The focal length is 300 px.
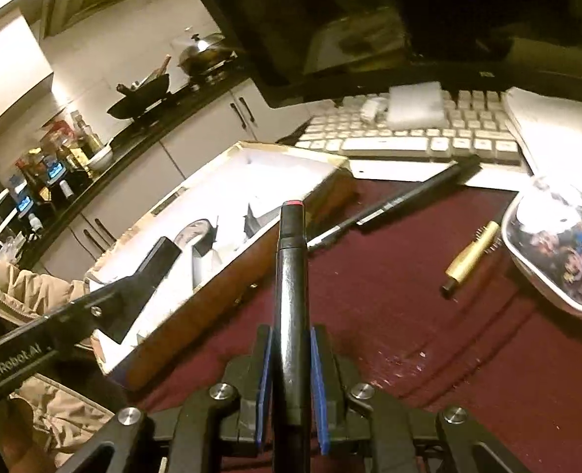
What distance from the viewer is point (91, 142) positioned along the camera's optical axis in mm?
1044

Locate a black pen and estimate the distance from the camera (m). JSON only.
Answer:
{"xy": [413, 199], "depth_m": 0.265}

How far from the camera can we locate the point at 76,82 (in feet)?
3.475

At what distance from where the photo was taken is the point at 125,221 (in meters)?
0.951

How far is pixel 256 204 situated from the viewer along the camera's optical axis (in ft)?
1.003

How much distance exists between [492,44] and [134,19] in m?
1.726

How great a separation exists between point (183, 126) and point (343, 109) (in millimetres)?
845

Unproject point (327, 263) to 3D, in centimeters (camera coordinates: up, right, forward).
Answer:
(-2.3, 3.2, 26.3)

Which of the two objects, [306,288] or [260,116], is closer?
[306,288]

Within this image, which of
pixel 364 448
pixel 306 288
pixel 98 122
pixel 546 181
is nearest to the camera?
pixel 364 448

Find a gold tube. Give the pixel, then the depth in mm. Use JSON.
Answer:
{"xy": [471, 260], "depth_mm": 196}

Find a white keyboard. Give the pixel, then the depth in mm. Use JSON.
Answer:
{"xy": [418, 132], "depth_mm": 307}

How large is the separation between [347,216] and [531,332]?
0.657 feet

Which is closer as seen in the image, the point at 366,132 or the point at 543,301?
the point at 543,301

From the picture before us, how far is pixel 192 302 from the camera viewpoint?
23.5 centimetres

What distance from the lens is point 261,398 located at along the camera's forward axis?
7.6 centimetres

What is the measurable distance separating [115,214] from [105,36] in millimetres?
1042

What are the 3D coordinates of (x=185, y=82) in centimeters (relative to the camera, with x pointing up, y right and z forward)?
(82.9, -55.8, 140.4)

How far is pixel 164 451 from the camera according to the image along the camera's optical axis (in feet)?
0.195

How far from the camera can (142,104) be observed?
1.087 m
